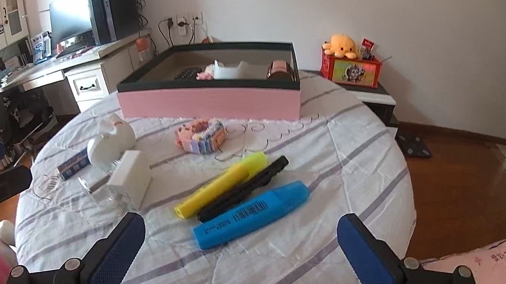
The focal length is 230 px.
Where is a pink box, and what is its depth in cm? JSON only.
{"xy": [151, 92], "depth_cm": 31.6}
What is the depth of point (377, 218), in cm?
17.3
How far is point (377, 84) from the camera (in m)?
1.12
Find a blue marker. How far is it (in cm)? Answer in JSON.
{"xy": [272, 205], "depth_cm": 18.1}
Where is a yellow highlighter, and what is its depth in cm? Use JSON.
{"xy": [240, 172], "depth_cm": 21.2}
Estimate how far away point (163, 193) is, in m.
0.22
